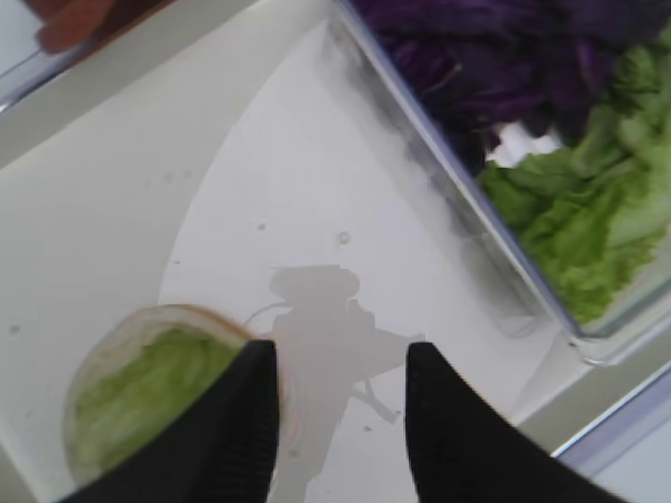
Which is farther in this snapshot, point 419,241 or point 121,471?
point 419,241

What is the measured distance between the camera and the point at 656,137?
9.04 inches

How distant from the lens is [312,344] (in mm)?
248

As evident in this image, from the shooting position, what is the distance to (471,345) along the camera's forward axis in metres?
0.250

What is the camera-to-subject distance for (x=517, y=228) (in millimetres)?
232

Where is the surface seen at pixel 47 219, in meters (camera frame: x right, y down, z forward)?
(-0.130, -0.015, 0.248)

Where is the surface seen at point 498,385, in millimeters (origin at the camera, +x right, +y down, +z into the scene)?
(74, 61, 249)

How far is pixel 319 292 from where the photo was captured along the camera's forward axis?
0.818ft

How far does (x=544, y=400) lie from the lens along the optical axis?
250mm

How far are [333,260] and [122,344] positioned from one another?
0.097 metres

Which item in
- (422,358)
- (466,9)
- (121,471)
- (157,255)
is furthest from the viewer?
(157,255)

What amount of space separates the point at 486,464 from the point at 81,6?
0.747ft

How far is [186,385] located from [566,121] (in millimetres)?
202

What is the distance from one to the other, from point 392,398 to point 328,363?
33 millimetres

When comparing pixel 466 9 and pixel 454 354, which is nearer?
pixel 466 9

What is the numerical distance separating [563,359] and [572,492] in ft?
0.659

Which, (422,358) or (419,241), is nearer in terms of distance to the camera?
(422,358)

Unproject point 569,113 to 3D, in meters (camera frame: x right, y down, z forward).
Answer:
(0.104, -0.061, 0.240)

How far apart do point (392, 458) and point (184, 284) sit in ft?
0.399

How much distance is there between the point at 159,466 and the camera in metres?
0.073

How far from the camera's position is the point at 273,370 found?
101 mm

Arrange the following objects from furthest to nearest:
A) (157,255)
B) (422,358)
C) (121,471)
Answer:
1. (157,255)
2. (422,358)
3. (121,471)

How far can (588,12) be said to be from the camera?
0.727ft
